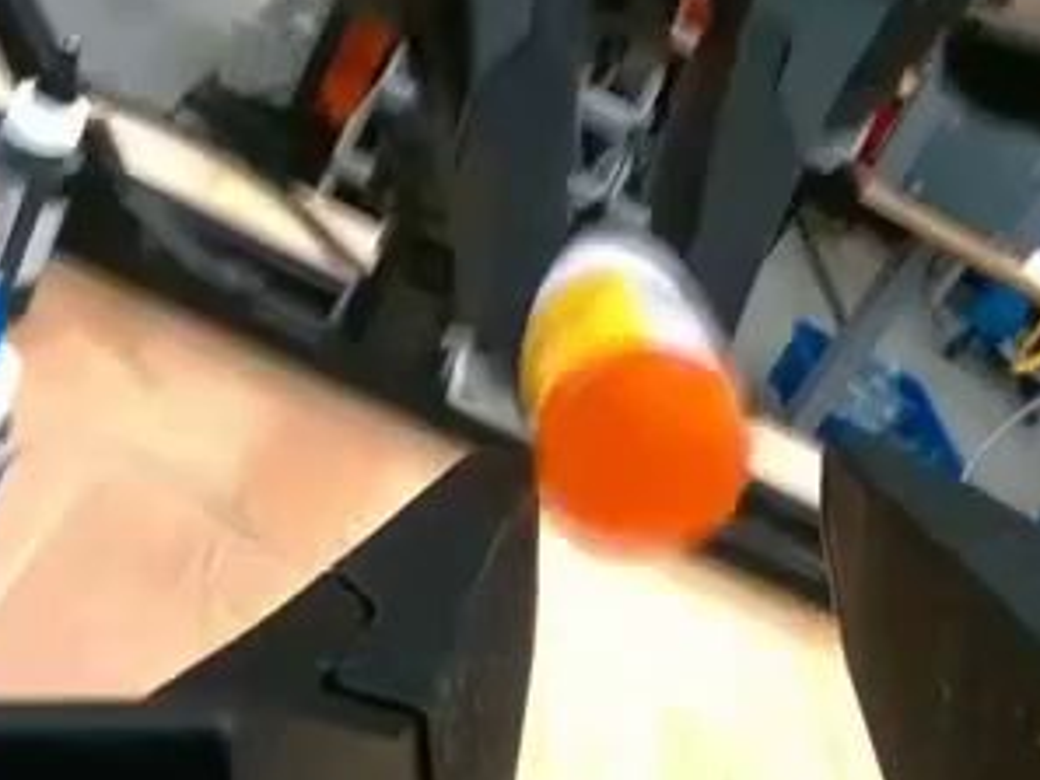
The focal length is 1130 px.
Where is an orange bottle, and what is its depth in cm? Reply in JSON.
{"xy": [625, 362], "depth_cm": 9.0}
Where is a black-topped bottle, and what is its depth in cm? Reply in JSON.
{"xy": [26, 162], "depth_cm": 42.0}
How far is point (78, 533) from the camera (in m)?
0.38
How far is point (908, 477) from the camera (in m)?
0.09
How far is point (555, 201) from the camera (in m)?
0.13
